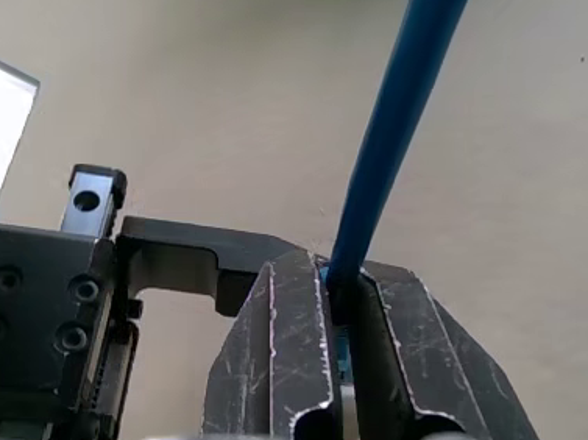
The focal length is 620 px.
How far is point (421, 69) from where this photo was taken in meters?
0.067

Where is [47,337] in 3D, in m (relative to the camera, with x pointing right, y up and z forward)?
(-0.046, -0.022, 0.111)

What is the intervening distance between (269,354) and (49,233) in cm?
7.1

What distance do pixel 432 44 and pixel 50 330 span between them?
85 millimetres

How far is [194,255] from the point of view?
141mm

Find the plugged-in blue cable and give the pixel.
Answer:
[396,108]

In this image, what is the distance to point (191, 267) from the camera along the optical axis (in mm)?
143

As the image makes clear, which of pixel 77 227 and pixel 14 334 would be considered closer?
pixel 14 334

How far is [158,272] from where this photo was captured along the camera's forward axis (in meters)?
0.145

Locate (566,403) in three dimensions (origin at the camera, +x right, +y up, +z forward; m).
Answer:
(0.059, -0.039, 0.128)

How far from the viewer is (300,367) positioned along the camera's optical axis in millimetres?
67

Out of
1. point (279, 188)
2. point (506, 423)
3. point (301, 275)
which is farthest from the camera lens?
point (279, 188)

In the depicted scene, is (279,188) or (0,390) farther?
(279,188)

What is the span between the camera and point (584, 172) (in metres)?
0.148

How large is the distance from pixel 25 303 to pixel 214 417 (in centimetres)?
6.7

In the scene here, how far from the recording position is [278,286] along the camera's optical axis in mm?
88

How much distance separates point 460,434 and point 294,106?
161mm

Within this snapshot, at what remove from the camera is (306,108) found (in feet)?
0.677
